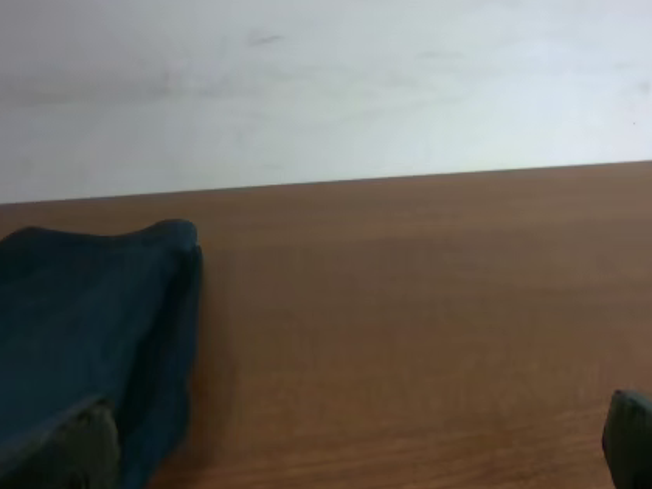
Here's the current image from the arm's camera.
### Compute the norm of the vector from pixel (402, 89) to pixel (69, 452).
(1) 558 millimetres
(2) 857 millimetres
1

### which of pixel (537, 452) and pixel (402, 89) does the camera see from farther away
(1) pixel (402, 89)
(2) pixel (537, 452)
1

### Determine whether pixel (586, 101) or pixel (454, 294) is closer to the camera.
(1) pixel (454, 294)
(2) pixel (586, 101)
1

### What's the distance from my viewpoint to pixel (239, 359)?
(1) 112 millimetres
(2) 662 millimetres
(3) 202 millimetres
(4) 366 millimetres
4

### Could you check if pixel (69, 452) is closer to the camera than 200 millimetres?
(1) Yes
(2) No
1

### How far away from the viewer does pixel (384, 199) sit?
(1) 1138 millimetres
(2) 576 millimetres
2

